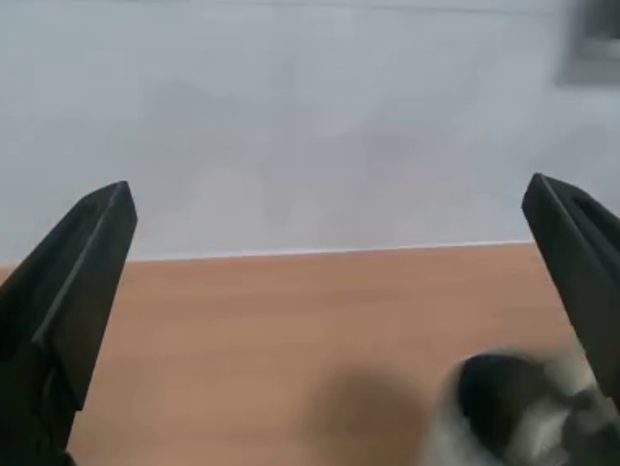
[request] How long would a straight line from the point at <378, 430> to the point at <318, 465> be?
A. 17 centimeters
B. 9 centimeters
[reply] B. 9 centimeters
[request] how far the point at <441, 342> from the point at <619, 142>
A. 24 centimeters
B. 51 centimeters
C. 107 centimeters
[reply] B. 51 centimeters
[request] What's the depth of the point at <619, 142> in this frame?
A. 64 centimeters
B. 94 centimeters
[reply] B. 94 centimeters
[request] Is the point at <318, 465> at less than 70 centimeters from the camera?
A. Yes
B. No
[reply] A. Yes
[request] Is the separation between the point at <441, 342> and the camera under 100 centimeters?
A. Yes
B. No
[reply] A. Yes
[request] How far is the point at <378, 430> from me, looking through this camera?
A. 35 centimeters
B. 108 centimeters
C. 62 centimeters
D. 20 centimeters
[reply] C. 62 centimeters
